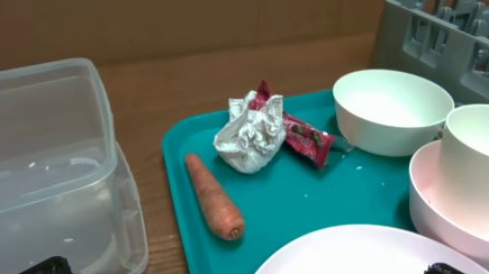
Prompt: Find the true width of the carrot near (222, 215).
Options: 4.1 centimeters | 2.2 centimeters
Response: 2.2 centimeters

